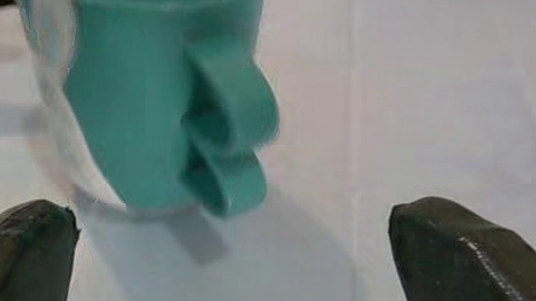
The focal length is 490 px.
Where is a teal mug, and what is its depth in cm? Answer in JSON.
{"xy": [140, 4], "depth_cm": 12.1}
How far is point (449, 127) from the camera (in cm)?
26.4
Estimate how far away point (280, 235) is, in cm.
20.6
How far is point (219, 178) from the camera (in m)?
0.142
